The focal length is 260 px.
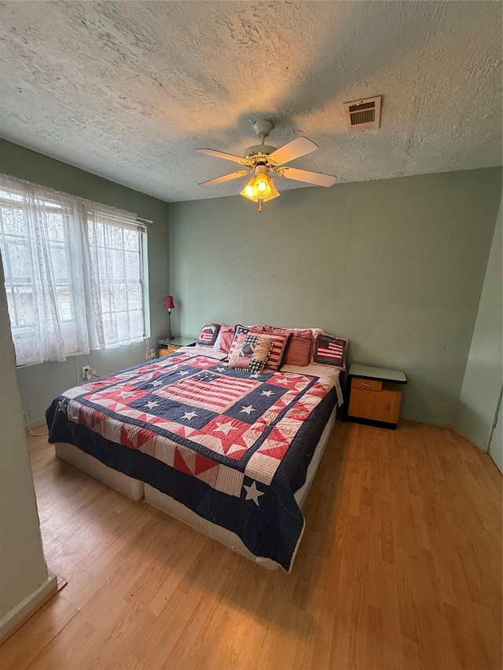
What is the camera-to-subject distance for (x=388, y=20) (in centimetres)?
106

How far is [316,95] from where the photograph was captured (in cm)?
150

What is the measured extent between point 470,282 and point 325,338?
144cm

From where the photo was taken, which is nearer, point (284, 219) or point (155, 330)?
point (284, 219)

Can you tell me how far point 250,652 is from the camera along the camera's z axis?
1.04 meters

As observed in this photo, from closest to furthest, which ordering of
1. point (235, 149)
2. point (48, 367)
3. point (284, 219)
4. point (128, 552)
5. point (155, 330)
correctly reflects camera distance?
1. point (128, 552)
2. point (235, 149)
3. point (48, 367)
4. point (284, 219)
5. point (155, 330)

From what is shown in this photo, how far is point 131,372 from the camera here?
8.15 feet

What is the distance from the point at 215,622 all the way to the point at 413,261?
122 inches

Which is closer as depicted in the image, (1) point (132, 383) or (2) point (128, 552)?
(2) point (128, 552)

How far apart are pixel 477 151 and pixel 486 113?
1.85ft

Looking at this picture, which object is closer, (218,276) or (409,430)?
(409,430)

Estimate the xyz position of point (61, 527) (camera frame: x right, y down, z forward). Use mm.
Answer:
(-1112, 1128, 1532)

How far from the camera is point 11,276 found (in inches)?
88.0

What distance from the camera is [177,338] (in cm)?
399

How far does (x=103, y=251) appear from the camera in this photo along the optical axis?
2.95 metres

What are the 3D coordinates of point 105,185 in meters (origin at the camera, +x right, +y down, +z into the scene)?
(-1.62, -1.66, 2.91)

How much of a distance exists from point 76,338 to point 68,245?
0.95 meters

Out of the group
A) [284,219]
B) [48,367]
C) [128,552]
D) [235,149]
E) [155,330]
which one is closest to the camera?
[128,552]

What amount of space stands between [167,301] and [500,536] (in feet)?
12.6

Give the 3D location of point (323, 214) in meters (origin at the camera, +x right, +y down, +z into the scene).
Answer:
(0.81, -1.36, 2.94)

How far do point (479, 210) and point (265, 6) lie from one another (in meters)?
2.45

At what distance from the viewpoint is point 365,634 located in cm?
110

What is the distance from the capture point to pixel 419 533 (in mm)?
1551
